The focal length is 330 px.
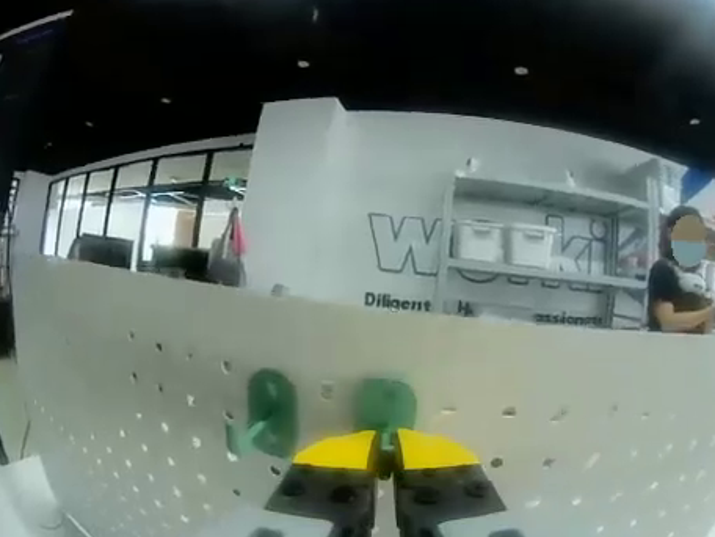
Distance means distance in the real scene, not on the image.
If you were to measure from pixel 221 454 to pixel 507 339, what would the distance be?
0.150 m

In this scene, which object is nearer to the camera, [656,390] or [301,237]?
[656,390]

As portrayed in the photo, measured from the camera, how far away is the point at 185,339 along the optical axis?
0.492 ft

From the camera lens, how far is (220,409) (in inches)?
5.61

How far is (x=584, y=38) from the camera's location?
4.510 feet

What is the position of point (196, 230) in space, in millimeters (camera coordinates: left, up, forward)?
(1949, 468, 3664)

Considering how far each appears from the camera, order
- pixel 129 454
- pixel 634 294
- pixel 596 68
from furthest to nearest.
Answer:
pixel 634 294 > pixel 596 68 > pixel 129 454

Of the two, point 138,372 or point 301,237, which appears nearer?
point 138,372

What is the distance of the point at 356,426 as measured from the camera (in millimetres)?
128

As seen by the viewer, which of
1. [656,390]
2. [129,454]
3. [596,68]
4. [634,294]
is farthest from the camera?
[634,294]

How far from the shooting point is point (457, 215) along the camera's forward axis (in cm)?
250.9

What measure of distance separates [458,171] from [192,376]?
79.96 inches

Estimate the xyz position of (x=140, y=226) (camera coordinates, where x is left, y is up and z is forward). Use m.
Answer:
(3.039, 0.588, 3.881)

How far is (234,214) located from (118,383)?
259.8 centimetres

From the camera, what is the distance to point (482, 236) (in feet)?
6.300

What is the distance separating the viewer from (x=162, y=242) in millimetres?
3757

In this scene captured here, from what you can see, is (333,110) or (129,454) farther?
(333,110)

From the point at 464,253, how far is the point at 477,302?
644mm

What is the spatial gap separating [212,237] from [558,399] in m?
3.956

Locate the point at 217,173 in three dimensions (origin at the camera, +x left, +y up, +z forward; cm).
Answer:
(170.6, 114.2, 364.0)

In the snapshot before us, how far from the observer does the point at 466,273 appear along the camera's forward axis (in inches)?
95.94

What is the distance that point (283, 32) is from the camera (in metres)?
1.913

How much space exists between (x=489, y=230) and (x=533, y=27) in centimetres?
140.8
